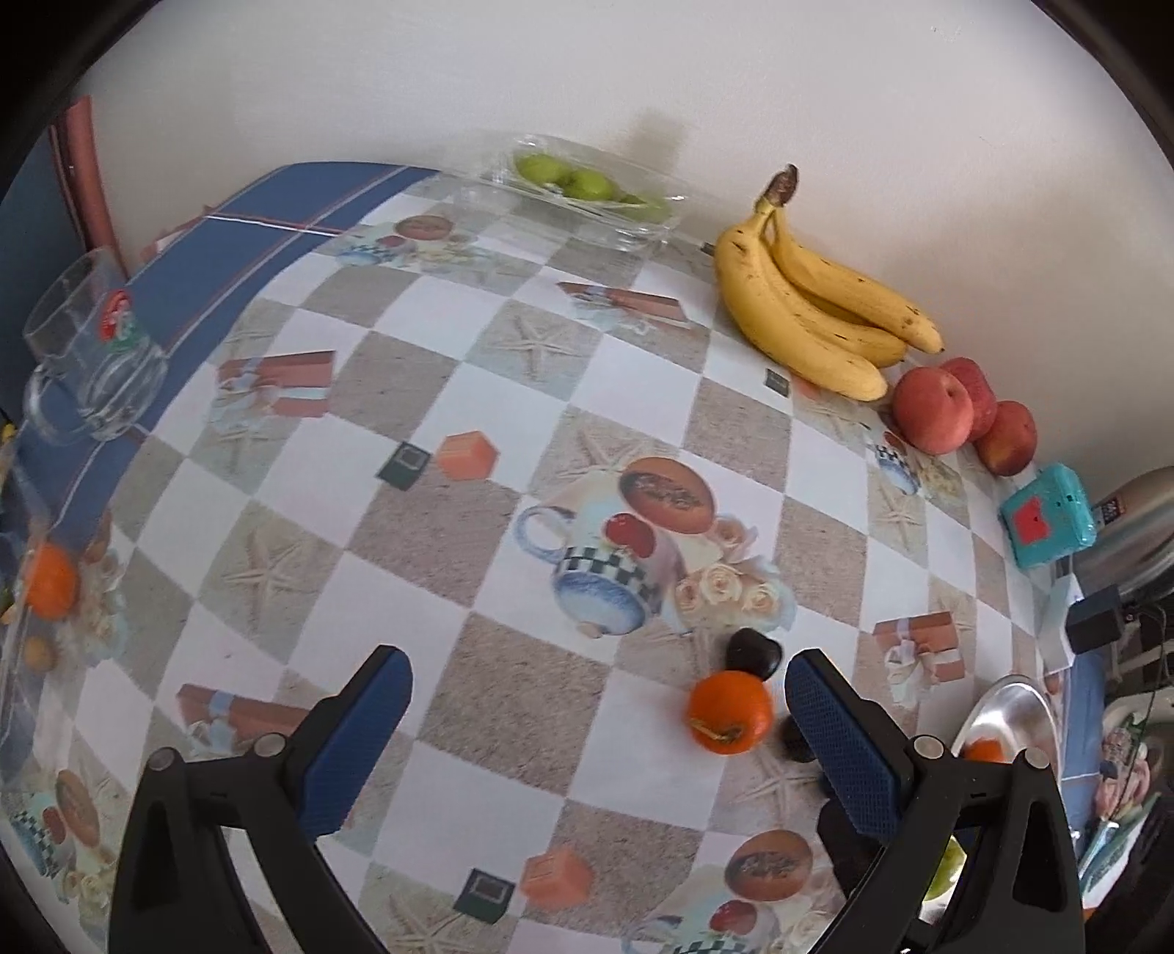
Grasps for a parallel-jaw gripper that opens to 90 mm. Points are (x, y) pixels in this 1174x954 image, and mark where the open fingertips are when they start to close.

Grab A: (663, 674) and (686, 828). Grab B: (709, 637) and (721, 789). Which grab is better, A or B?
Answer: B

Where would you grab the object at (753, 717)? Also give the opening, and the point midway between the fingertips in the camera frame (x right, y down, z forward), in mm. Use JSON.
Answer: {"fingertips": [[715, 652], [715, 776]], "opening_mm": 57, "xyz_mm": [53, 87, 180]}

